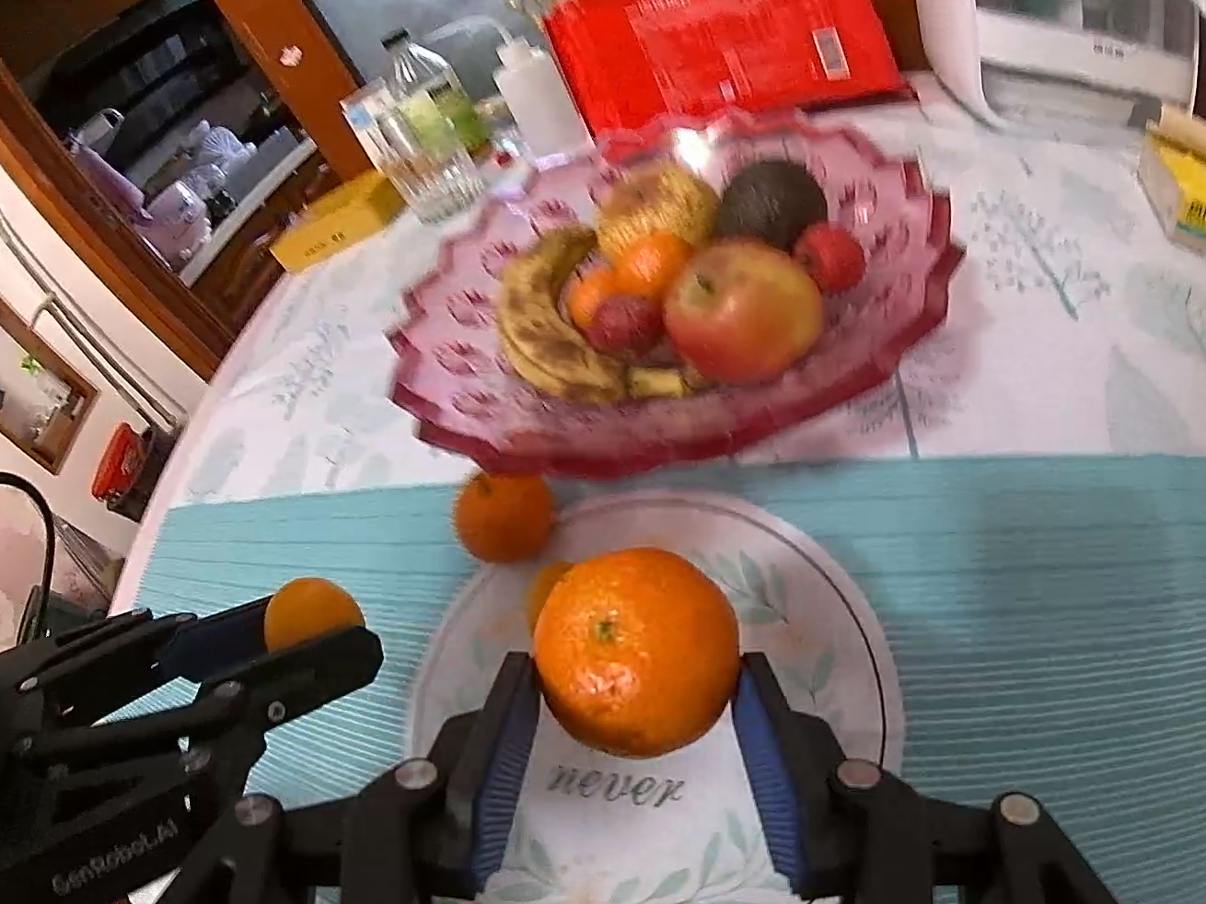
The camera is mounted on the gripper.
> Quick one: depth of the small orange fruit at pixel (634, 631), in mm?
About 106 millimeters.
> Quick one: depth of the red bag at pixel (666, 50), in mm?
About 333 millimeters.
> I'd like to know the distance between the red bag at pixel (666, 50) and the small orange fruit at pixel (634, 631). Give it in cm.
About 45.7 centimeters.
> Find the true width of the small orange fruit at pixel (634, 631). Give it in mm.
About 42 millimeters.
